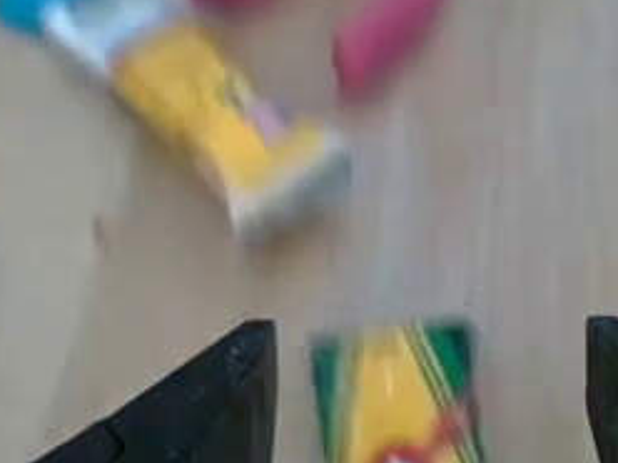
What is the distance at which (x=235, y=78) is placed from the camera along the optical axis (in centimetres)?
20.0

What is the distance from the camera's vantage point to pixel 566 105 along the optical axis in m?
0.219

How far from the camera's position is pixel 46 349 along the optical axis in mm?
195

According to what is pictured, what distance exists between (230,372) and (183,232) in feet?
0.399

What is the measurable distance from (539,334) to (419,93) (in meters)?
0.074

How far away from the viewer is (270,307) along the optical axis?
0.647 ft

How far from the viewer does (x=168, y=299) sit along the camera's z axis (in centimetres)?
19.9

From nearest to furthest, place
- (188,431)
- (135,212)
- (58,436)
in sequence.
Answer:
(188,431), (58,436), (135,212)

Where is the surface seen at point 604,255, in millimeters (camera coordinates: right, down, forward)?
(75, 6, 200)

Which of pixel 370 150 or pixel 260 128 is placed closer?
pixel 260 128

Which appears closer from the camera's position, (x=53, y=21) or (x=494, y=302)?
(x=494, y=302)

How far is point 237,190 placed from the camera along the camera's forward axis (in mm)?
186

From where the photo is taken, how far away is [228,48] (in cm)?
23.1

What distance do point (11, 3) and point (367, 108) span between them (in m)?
0.106

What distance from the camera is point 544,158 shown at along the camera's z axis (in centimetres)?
21.2

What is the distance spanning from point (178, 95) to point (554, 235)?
10.0 cm

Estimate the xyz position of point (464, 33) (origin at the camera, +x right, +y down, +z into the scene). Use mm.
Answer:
(45, -58, 230)

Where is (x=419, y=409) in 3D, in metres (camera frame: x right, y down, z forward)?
(0.023, 0.036, 0.165)

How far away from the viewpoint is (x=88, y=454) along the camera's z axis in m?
0.070

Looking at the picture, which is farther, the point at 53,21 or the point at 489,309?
the point at 53,21

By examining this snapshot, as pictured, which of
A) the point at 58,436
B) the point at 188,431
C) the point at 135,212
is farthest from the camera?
the point at 135,212
